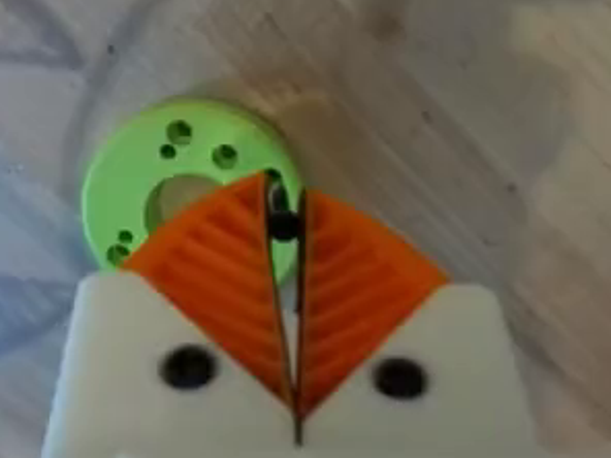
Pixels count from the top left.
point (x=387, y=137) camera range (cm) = 29.7
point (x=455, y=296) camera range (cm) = 15.9
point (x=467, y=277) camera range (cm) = 31.9
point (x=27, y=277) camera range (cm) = 32.5
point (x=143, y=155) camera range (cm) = 28.3
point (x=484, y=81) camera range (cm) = 28.8
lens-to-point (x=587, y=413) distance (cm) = 34.2
